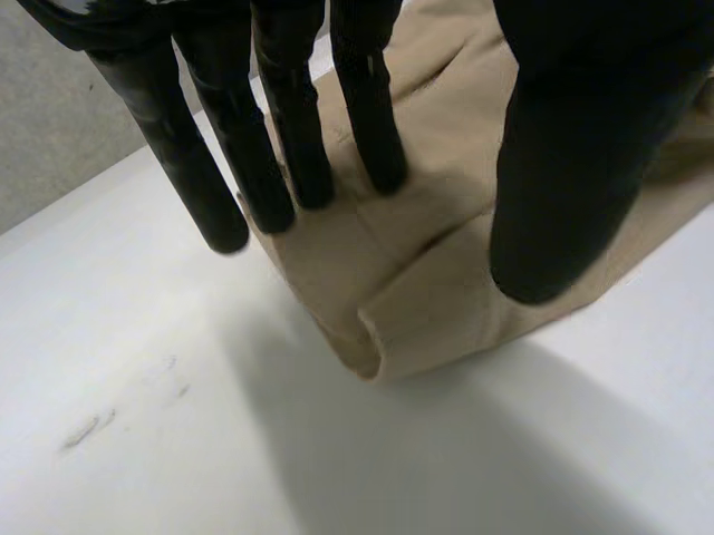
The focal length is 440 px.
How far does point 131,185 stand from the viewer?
51.0cm

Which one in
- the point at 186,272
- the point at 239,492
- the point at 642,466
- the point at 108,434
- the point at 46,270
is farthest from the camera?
the point at 46,270

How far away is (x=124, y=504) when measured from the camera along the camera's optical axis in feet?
0.514

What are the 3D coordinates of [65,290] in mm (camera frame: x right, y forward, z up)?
(-227, 336, -15)

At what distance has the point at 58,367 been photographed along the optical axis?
9.76 inches

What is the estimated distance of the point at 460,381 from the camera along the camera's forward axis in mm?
145

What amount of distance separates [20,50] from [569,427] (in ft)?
2.426

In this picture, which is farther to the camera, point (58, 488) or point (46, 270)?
point (46, 270)

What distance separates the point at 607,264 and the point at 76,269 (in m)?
0.384

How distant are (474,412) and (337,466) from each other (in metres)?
0.046

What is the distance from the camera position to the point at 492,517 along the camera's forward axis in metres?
0.112

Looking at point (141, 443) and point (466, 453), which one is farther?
point (141, 443)

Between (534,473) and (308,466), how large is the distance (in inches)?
2.69

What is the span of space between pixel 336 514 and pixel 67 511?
0.112 m

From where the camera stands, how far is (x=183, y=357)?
0.208m

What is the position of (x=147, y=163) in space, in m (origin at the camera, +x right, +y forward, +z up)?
(-0.272, 0.564, 0.140)

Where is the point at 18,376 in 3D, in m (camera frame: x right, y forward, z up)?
(-0.203, 0.259, -0.063)

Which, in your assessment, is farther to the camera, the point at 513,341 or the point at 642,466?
the point at 513,341

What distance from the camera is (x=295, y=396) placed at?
16.4cm

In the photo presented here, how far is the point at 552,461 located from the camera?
0.385 feet

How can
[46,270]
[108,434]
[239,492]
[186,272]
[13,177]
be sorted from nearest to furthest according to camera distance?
[239,492] < [108,434] < [186,272] < [46,270] < [13,177]

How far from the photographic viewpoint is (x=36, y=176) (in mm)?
619

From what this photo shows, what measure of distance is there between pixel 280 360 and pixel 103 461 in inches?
3.24
